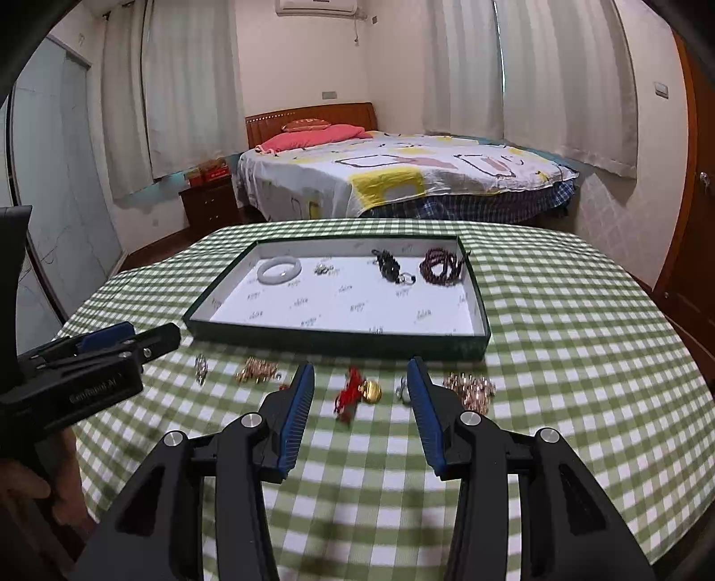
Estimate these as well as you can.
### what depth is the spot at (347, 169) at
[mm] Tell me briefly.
714 mm.

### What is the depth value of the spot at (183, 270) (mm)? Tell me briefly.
Roughly 467 mm from the viewpoint.

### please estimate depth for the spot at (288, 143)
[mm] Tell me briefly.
Maybe 1880 mm.

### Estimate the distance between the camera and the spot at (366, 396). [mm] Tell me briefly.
Around 220 mm.

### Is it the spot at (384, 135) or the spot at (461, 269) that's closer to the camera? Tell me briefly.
It looks like the spot at (461, 269) is nearer.

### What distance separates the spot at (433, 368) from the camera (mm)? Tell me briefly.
242 mm.

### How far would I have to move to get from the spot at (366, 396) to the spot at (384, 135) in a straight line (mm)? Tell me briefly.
It comes to 2643 mm.

